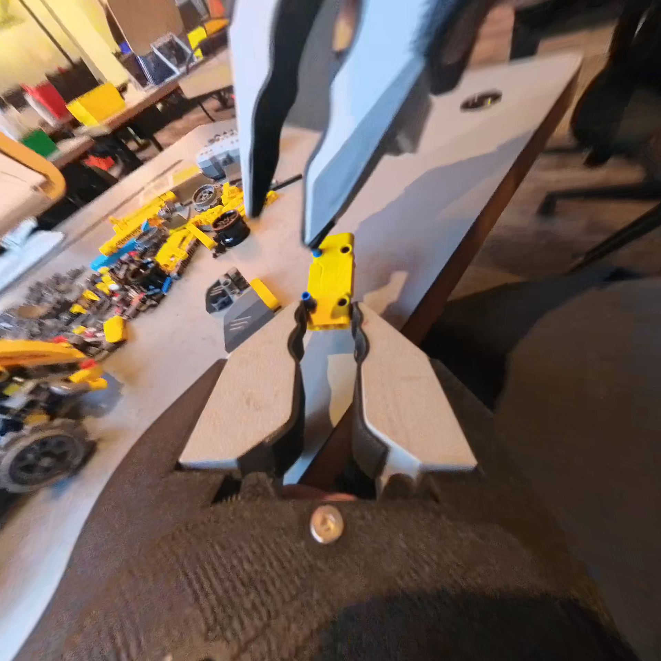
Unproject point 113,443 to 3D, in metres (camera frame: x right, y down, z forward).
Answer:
(-0.134, 0.070, 0.171)

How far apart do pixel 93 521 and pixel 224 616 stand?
33 millimetres

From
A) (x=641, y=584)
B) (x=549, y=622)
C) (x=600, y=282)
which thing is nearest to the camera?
(x=549, y=622)

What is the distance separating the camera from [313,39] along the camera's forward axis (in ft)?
0.350

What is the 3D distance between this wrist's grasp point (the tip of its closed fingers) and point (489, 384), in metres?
0.153

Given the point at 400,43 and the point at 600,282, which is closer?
the point at 400,43

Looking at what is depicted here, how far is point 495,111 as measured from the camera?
0.243 meters

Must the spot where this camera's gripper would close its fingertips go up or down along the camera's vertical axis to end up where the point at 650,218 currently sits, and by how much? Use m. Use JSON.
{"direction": "up", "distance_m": 0.257}

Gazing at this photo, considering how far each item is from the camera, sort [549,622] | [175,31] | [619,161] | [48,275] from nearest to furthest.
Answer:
[549,622]
[48,275]
[619,161]
[175,31]

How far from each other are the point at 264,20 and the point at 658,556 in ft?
0.962

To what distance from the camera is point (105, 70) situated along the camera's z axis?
15.332 feet

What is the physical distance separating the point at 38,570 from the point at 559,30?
39.6 centimetres

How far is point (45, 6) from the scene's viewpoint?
13.362 ft

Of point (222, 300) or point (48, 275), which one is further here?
point (48, 275)

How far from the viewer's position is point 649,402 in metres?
0.171

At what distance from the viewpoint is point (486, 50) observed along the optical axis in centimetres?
176.3

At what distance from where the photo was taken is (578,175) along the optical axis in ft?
3.525

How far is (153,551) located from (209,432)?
0.026m

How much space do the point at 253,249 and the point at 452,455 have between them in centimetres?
23.3

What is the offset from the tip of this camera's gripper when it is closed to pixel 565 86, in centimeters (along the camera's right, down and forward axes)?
(19.4, -18.6, 7.6)

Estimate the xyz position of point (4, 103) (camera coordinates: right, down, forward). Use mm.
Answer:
(-1613, -1126, 1374)

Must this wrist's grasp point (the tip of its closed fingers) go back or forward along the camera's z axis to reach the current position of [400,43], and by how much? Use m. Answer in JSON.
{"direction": "back", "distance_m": 0.076}

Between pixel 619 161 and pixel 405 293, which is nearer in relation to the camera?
pixel 405 293

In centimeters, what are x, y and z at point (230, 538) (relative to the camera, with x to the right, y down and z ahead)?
(-1.7, 3.6, 4.8)

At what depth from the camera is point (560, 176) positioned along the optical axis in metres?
1.106

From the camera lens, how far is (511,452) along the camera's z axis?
2.59 inches
